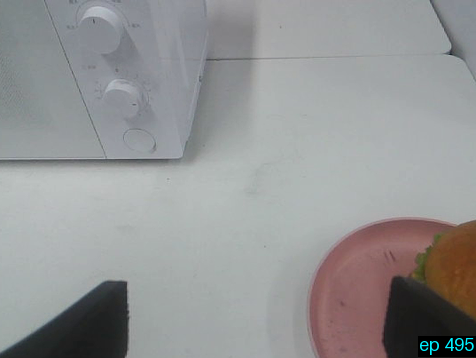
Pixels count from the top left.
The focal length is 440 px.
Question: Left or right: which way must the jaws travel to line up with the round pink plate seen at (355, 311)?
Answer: right

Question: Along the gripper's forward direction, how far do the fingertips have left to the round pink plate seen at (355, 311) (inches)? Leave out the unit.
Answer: 9.1

